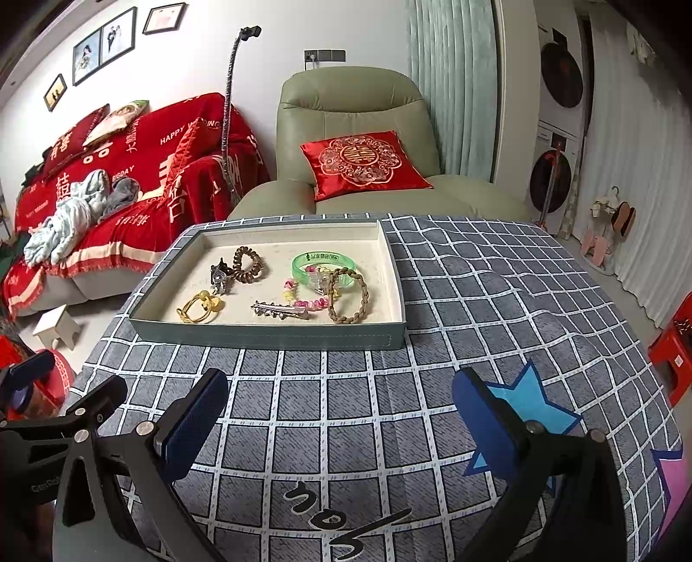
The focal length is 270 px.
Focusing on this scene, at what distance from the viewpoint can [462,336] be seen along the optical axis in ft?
0.80

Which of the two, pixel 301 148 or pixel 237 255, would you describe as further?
pixel 301 148

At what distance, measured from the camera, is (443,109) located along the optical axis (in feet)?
3.39

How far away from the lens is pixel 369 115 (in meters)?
1.04

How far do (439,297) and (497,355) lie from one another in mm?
97

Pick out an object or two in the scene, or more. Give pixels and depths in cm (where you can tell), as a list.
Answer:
- shallow grey-blue tray [277,337]: 22.8 cm
- translucent green plastic bangle [323,267]

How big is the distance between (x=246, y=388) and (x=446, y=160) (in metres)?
1.36

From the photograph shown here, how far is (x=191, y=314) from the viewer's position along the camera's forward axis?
0.28 m

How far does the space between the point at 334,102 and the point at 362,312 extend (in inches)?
46.71

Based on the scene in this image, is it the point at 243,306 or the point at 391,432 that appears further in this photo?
the point at 243,306

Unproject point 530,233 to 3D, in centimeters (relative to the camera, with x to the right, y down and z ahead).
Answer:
(39.0, -12.7, 42.9)

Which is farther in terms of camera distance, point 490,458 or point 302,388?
point 302,388

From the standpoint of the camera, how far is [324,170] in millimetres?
889

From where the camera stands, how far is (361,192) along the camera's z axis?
33.12 inches

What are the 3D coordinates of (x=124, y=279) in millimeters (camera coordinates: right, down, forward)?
(-971, -75, 921)

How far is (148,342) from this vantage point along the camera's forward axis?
249mm

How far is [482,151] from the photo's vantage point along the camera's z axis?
94.8 centimetres

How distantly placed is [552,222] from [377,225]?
2.04 m
